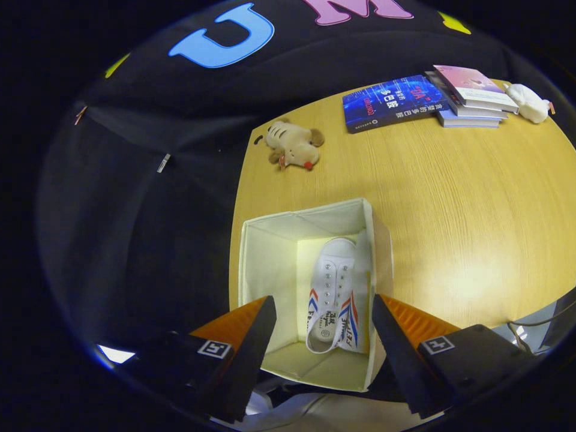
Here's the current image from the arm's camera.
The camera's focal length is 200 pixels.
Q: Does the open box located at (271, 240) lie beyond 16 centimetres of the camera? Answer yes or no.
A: yes
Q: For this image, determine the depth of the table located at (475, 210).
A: Its depth is about 23.1 centimetres.
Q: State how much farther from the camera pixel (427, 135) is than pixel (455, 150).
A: Depth difference is 4.9 centimetres.
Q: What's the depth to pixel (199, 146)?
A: It's 91.4 centimetres away.
